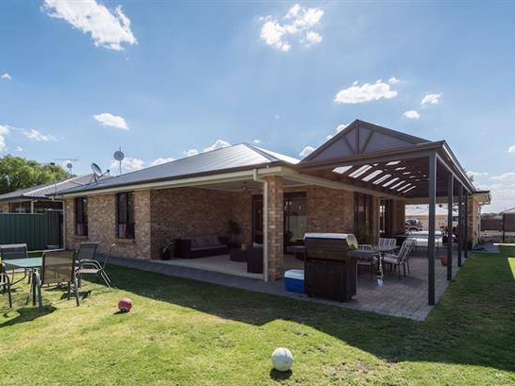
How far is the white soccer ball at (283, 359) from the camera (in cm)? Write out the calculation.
Opposite edges: (282, 347), (282, 372)
Physical size ≈ 25.1 cm
Apparent size = 372 - 347 = 25 px
Focal length ≈ 300 px
Depth = focal length * physical size / apparent size = 300 * 25.1 / 25 = 301.2 cm
